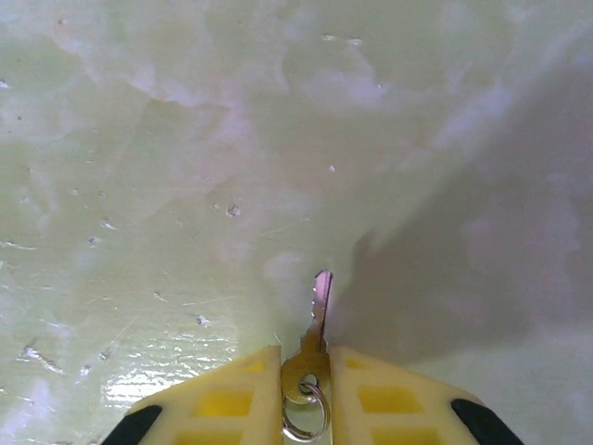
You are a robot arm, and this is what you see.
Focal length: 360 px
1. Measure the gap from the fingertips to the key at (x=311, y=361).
approx 0.2 centimetres
